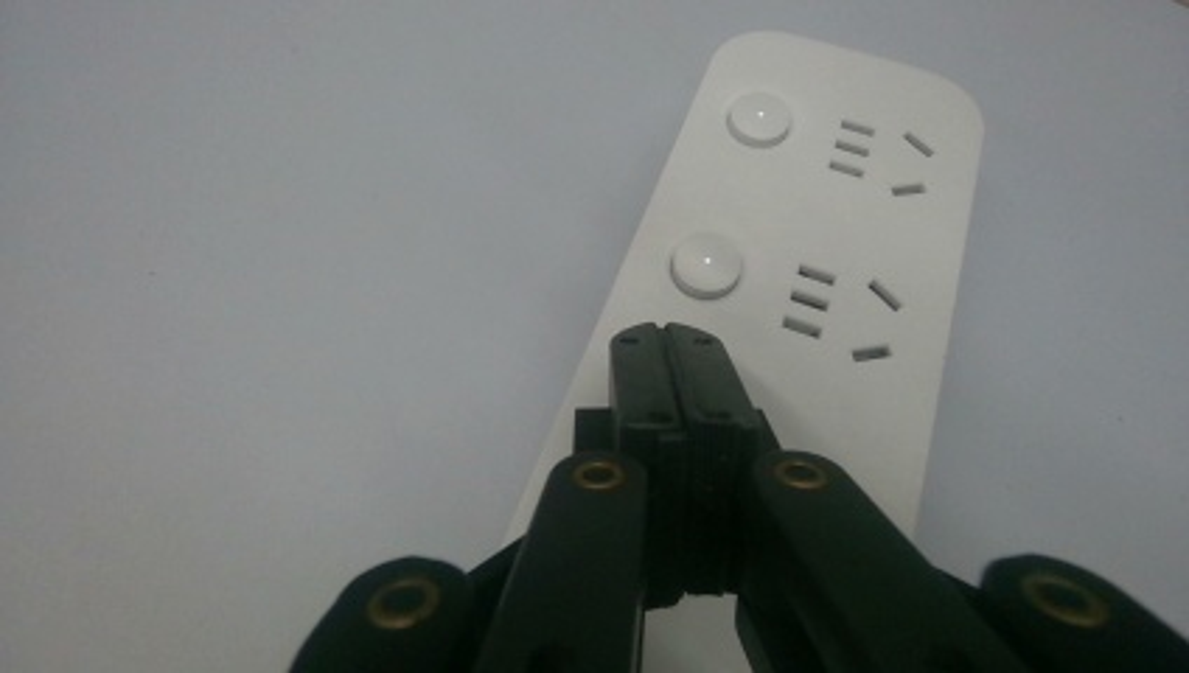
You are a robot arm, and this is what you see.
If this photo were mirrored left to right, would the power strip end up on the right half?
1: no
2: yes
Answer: 1
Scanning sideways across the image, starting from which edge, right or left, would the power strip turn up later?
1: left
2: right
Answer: 1
